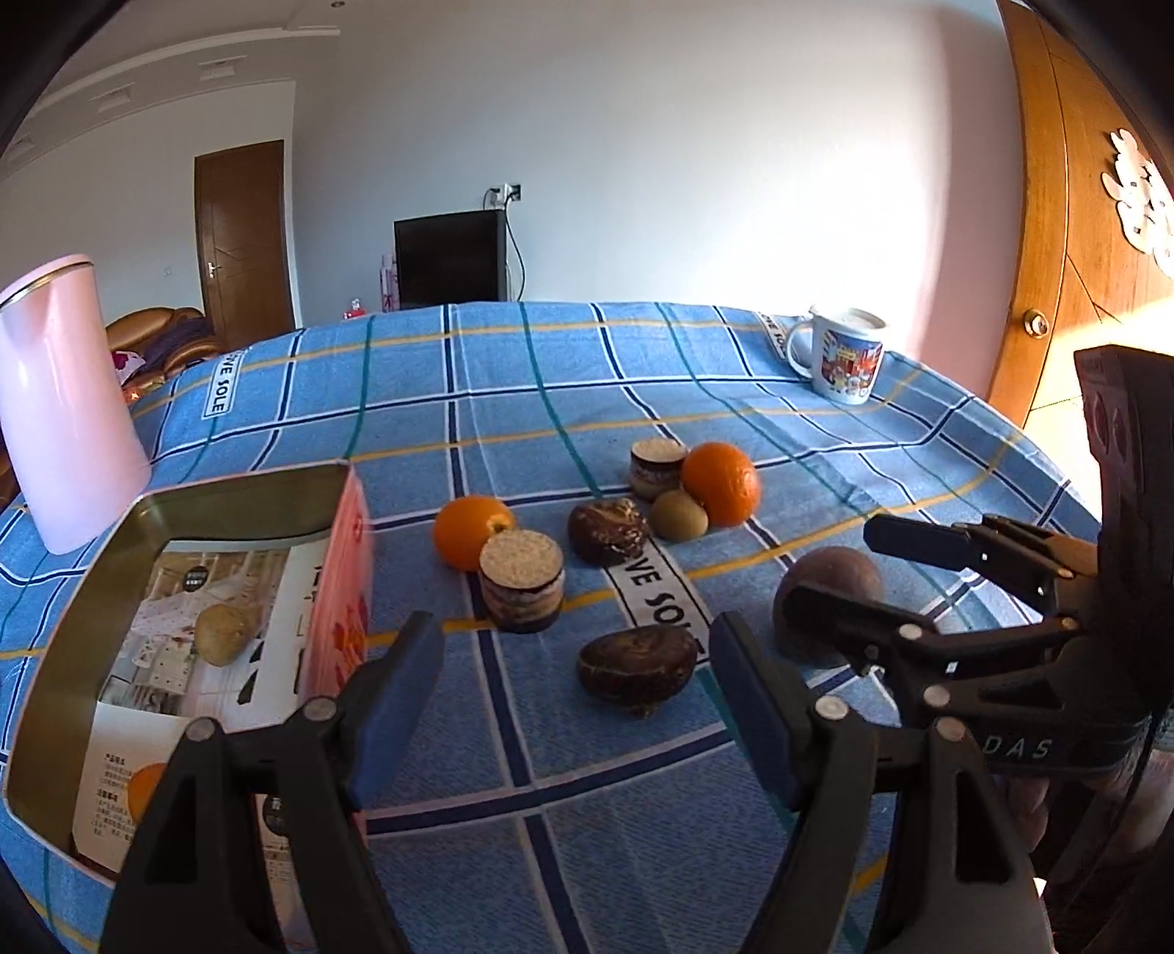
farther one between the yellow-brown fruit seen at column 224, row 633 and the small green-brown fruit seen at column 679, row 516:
small green-brown fruit
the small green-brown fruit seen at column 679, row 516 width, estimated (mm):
29
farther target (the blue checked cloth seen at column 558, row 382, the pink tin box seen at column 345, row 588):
blue checked cloth
